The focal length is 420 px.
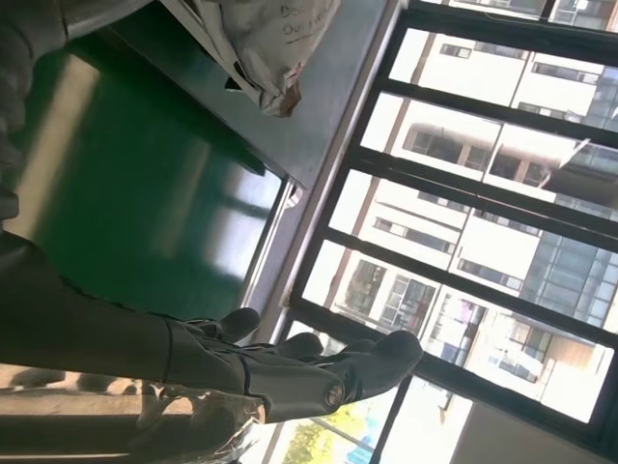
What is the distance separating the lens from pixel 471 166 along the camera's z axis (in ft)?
10.224

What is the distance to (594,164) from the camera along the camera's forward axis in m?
2.938

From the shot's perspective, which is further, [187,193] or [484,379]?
[484,379]

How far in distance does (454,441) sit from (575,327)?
3.704 ft

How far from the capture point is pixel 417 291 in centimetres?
305.8

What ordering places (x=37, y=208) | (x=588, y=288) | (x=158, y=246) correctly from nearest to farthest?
(x=37, y=208) → (x=158, y=246) → (x=588, y=288)

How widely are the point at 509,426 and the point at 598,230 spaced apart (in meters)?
1.469

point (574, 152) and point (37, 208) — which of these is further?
point (574, 152)

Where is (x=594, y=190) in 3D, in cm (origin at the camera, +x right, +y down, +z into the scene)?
(199.7, -28.7, 291.4)

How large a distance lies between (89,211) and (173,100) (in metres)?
0.161

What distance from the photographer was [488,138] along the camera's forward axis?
10.240 ft

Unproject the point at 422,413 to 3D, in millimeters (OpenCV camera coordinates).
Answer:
(797, 1273, 2901)

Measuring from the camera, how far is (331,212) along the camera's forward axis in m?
3.228

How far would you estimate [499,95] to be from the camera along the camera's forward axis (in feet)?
10.273

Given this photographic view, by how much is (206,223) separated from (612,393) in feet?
10.281

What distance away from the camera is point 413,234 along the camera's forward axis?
10.267 ft

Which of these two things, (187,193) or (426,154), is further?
(426,154)

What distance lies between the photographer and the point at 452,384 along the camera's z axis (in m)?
2.885

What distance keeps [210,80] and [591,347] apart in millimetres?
3196

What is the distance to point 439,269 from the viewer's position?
10.020ft

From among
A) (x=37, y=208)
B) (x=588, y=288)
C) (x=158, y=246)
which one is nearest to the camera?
(x=37, y=208)

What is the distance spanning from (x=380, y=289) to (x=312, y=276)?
528 millimetres

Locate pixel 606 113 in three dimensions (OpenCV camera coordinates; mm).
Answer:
(2105, -836, 2948)
